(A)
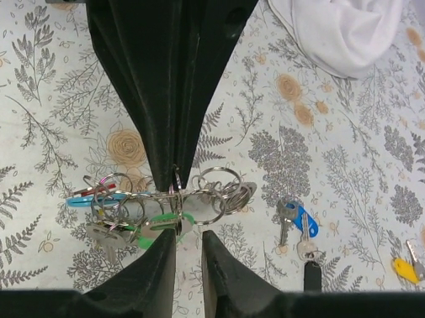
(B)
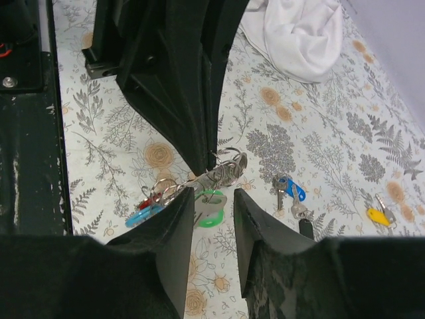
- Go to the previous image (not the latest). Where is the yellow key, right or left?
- right
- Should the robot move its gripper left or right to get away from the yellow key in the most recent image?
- left
